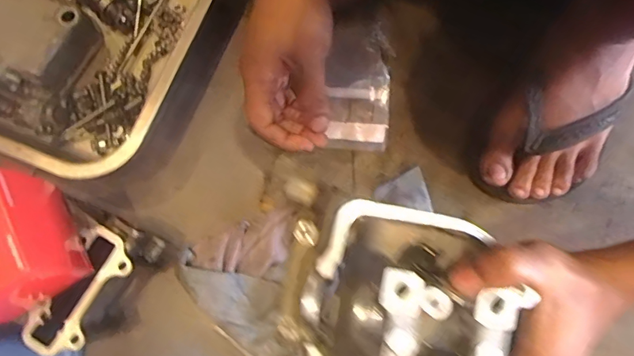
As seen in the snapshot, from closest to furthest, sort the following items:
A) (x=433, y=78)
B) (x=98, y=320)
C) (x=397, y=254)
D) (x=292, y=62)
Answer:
(x=397, y=254)
(x=292, y=62)
(x=98, y=320)
(x=433, y=78)

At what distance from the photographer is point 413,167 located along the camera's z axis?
1.421 ft

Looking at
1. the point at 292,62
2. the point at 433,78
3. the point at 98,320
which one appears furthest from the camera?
the point at 433,78

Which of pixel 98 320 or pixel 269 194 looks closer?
pixel 98 320

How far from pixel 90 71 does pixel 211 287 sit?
0.27 metres

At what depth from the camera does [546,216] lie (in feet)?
1.41

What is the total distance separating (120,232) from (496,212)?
343 mm

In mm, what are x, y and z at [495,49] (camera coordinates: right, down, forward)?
(185, -134, 459)

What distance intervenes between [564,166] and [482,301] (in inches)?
9.76

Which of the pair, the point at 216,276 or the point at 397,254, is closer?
the point at 397,254

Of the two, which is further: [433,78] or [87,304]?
[433,78]

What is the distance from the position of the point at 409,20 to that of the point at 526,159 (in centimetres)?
17.8

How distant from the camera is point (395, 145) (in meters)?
0.44

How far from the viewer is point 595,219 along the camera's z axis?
0.43 m

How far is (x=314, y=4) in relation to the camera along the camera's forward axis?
293 mm

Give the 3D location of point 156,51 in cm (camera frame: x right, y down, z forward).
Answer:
(-17.3, -13.6, 45.6)

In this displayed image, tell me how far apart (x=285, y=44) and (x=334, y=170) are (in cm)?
16.5

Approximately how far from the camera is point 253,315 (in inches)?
15.33

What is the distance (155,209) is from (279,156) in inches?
5.21

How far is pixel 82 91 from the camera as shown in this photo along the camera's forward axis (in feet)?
1.44

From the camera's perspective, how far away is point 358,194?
42.7cm

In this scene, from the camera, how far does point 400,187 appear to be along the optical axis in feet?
1.38

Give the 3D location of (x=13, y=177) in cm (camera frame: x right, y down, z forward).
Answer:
(-20.2, 0.0, 27.8)
